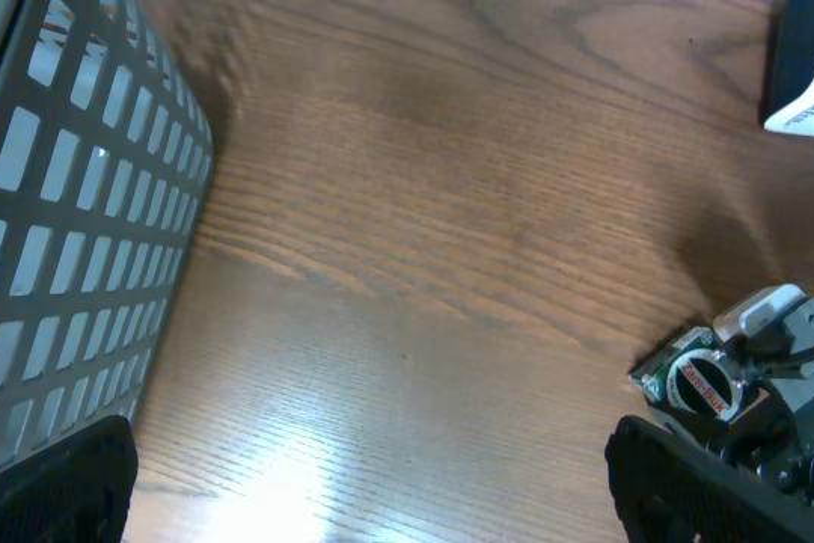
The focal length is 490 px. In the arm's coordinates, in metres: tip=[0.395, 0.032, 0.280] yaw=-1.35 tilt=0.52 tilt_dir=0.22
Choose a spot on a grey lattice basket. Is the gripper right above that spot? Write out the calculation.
Grey lattice basket: at (47, 165)
Spot straight below the gripper: (364, 339)
Error right in the picture ≈ -0.114 m
Error up in the picture ≈ 0.077 m
Picture right, in the arm's axes = (cos(yaw), sin(yaw)) = (cos(-1.35), sin(-1.35)) = (0.219, -0.976)
Picture up, in the arm's axes = (-sin(yaw), cos(yaw)) = (0.976, 0.219)
Move = error right × picture right + error up × picture up = -0.114 × (0.219, -0.976) + 0.077 × (0.976, 0.219) = (0.050, 0.128) m
Goal = tip + move = (0.395, 0.032) + (0.050, 0.128) = (0.445, 0.160) m
Distance to move = √(0.050² + 0.128²) = 0.137 m
Lined up (within 0.02 m)? 0.137 ≥ 0.02, so no
